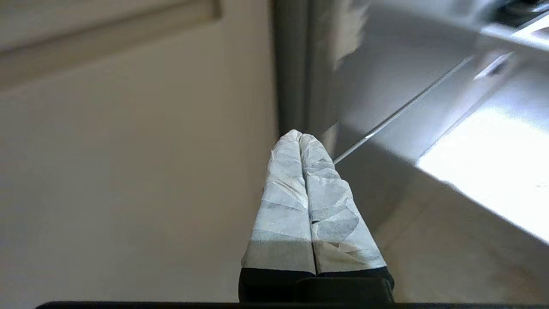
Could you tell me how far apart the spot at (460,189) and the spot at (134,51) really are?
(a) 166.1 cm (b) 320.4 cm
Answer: a
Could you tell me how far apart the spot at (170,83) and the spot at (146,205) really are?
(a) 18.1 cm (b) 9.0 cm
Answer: a
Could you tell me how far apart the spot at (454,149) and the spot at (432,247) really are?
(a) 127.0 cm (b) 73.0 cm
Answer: b
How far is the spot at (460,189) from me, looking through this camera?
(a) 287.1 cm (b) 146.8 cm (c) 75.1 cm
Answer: b
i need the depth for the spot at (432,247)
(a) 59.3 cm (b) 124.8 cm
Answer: b
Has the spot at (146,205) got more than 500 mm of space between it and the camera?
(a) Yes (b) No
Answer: b
